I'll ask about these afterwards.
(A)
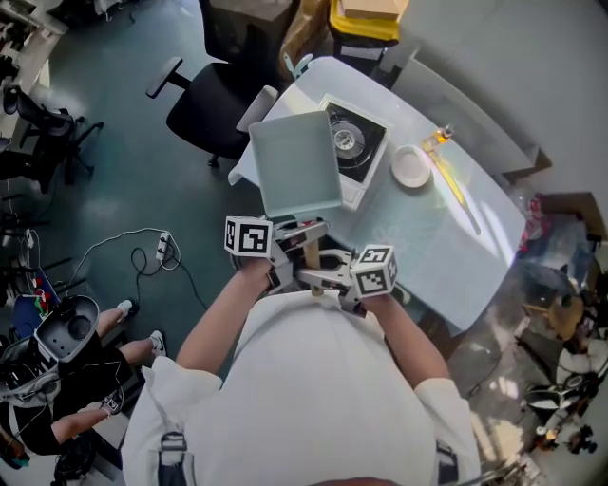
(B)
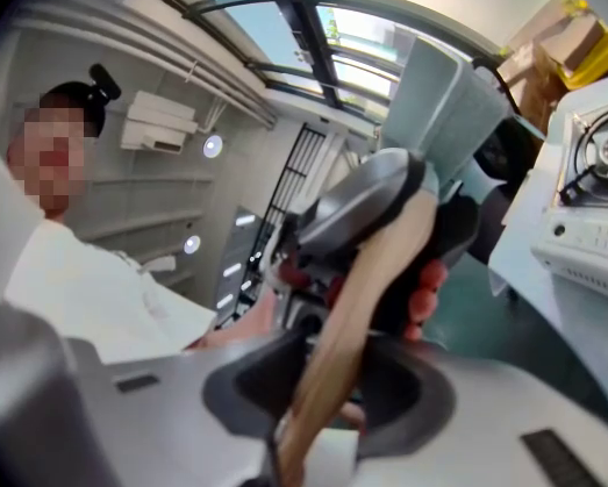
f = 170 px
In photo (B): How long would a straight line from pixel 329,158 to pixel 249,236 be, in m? 4.30
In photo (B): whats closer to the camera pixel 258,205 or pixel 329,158 pixel 329,158
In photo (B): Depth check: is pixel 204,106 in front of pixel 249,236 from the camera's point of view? yes
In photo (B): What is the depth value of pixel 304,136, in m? 4.86
